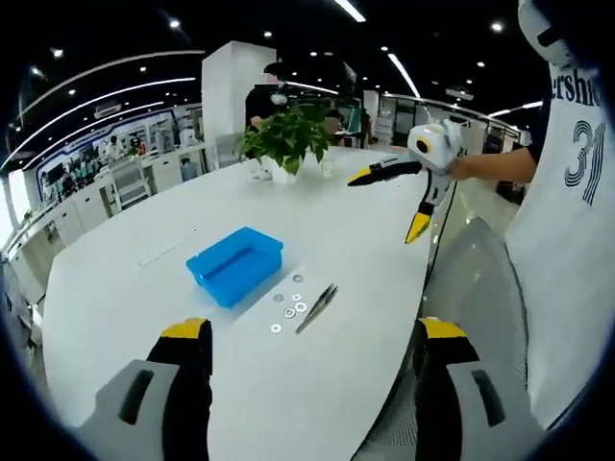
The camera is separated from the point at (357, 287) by 37.0 centimetres.
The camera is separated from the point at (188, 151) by 237.8 centimetres.
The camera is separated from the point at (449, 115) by 436.4 centimetres.
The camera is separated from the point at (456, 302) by 27.9 centimetres.
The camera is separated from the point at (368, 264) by 42.8 centimetres.
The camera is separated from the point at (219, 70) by 239.3 centimetres.
